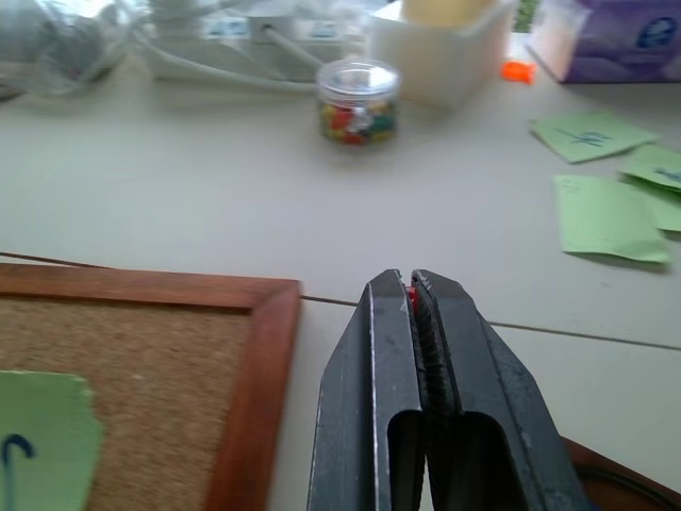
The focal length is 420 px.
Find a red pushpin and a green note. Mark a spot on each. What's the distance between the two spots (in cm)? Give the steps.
Red pushpin: at (514, 69), depth: about 38.6 cm
Green note: at (607, 218), depth: about 25.1 cm
Gap across the image: about 15.0 cm
Depth gap = 38.6 - 25.1 = 13.5 cm
Straight-line distance = sqrt(gap across the image^2 + depth gap^2) = sqrt(15.0^2 + 13.5^2) = 20.2 cm
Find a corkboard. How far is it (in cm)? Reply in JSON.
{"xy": [183, 356], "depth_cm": 16.6}
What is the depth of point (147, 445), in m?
0.143
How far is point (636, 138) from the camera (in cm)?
31.7
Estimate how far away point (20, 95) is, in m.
0.341
